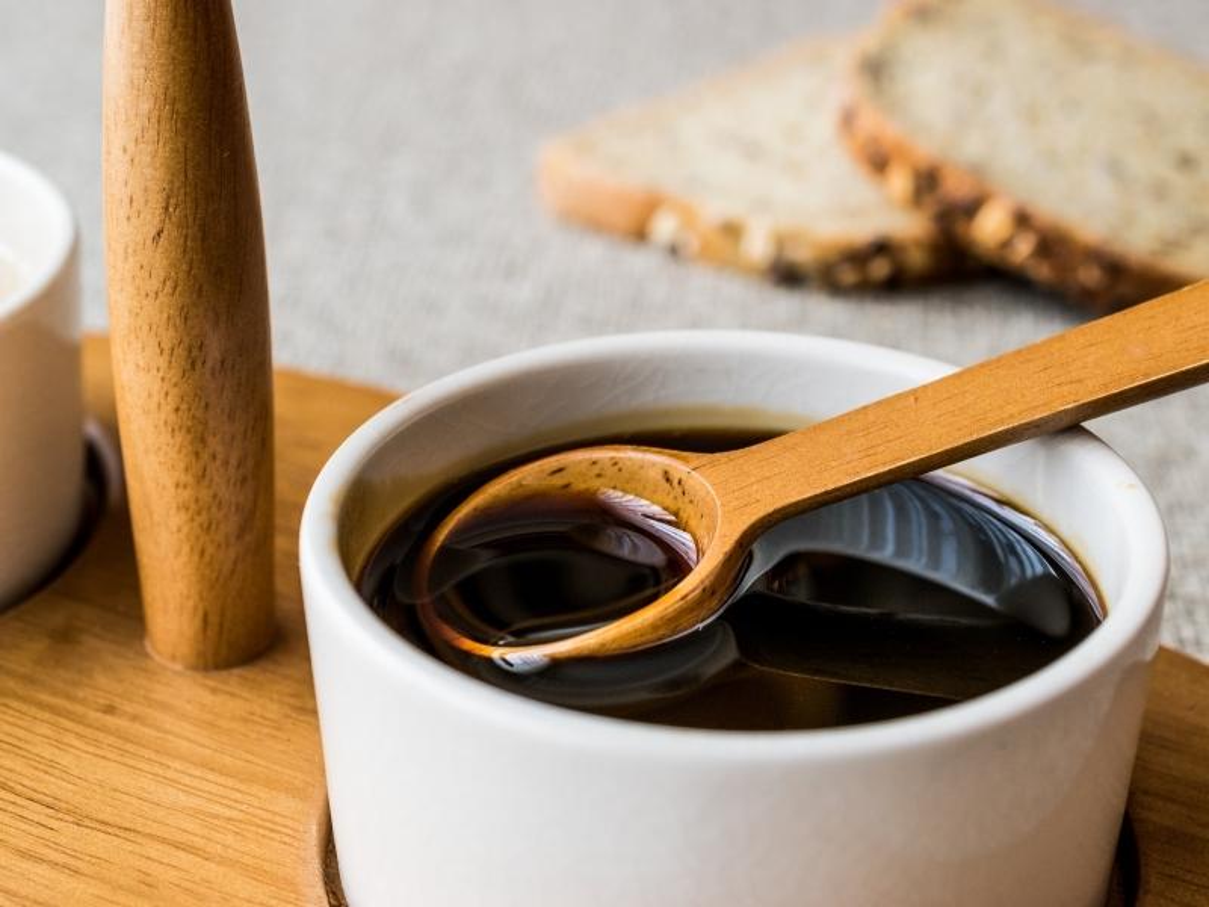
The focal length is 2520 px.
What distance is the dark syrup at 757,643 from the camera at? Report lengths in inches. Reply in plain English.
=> Roughly 11.1 inches from the viewpoint.
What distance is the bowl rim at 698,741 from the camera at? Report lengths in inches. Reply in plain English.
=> Roughly 9.8 inches from the viewpoint.
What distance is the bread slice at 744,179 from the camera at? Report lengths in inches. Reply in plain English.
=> Roughly 20.5 inches from the viewpoint.
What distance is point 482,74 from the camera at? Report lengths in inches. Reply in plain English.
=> Roughly 23.3 inches from the viewpoint.
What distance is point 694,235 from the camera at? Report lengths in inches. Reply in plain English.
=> Roughly 19.8 inches from the viewpoint.
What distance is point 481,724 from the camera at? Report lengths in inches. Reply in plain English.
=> Roughly 10.0 inches from the viewpoint.
